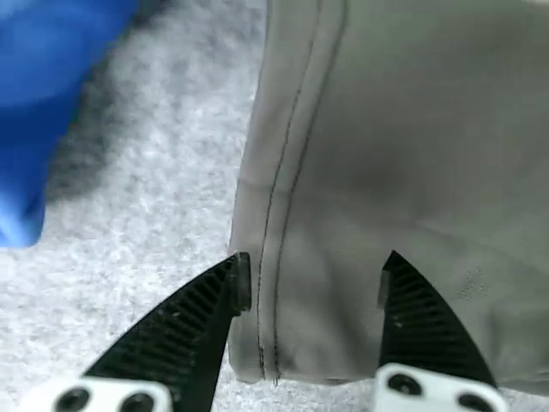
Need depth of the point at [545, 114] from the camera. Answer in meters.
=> Approximately 0.126 meters.
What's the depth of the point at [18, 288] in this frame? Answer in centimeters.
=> I'd say 16.5 centimeters.
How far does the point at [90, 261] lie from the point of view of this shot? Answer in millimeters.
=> Close to 158 millimeters.
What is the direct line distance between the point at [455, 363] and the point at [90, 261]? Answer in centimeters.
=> Straight line: 13.4 centimeters.
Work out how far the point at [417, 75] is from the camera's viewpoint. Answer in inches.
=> The point at [417, 75] sits about 4.7 inches away.
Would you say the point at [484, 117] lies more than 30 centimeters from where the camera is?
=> No.
